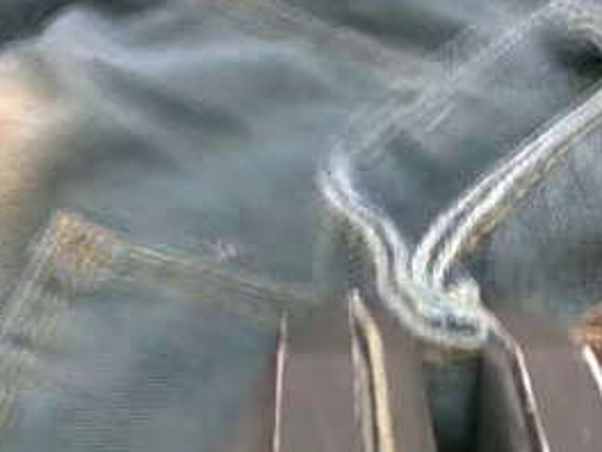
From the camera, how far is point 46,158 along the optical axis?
22.2 cm

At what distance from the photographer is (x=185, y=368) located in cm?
18.1

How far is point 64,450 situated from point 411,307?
0.11 metres

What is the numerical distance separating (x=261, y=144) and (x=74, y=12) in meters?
0.07

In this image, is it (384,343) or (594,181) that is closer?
(384,343)

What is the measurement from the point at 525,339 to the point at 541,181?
1.71 inches

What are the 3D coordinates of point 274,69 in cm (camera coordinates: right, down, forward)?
(-0.7, -4.0, 23.8)

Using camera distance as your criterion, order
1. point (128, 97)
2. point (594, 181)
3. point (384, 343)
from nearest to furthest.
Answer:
1. point (384, 343)
2. point (594, 181)
3. point (128, 97)

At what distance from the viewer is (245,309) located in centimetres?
19.1

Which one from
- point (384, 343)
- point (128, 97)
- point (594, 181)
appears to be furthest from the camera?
point (128, 97)

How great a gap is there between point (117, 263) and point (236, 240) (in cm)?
2.7

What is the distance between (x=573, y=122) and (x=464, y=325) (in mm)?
57

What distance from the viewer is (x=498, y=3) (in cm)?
25.7

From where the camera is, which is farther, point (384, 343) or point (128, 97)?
point (128, 97)

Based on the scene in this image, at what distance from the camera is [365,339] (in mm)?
76

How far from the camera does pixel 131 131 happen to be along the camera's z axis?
0.23m

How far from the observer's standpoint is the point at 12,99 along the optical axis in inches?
9.07

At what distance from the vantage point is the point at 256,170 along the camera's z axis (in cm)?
21.7

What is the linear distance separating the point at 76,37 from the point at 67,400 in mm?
112

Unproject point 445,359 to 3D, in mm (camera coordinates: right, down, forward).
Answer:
(12, 12, 76)

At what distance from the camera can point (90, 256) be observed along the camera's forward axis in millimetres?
203

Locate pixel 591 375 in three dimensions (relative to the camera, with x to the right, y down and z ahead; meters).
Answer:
(0.023, 0.012, 0.070)
